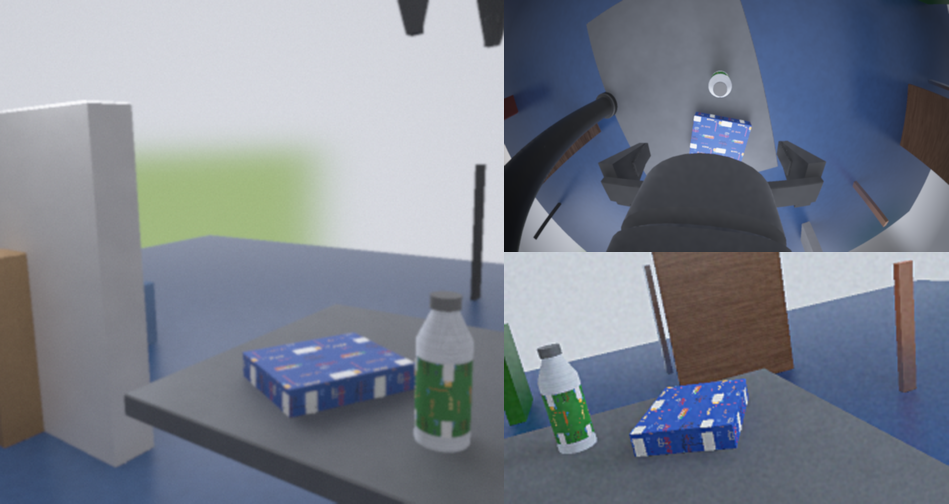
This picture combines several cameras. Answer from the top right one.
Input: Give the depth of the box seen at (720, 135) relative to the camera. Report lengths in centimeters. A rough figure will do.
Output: 52
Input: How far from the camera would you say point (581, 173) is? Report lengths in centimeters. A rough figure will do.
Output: 153
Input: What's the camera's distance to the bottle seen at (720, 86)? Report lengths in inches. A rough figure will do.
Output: 14
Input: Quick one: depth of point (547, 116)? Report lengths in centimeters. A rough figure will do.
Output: 123
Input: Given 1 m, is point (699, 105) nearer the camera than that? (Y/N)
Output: Y
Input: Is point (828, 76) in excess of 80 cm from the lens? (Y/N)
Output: Y
